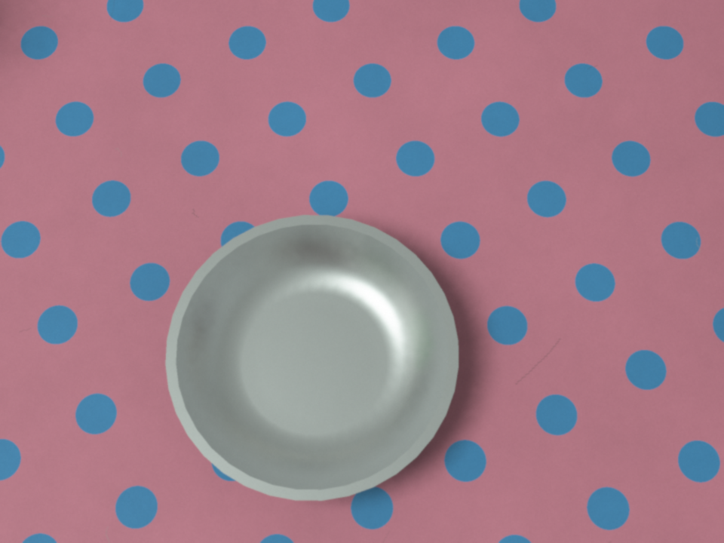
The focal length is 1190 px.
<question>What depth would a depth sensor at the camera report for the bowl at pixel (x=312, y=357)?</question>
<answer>Approx. 35.2 centimeters.</answer>
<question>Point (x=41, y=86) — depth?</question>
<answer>Approx. 38.4 centimeters.</answer>
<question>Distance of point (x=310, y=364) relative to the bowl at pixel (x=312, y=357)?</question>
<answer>Approx. 0.2 centimeters.</answer>
